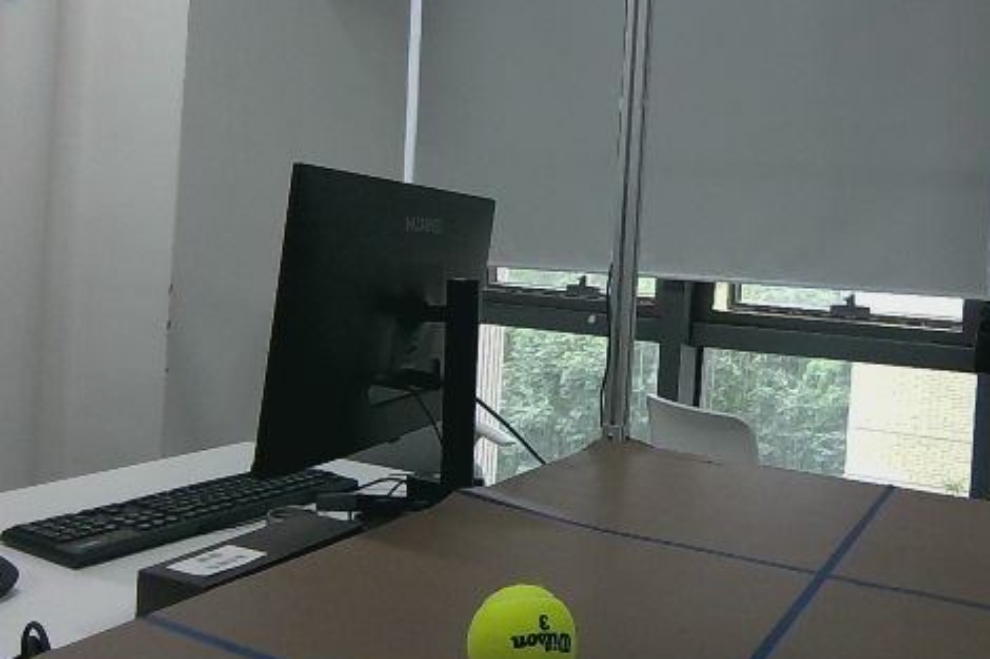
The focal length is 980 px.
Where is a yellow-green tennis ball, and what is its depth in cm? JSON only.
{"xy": [519, 638], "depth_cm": 58.9}
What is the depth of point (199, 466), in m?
1.50
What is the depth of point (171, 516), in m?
1.19
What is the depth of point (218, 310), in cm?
230.3
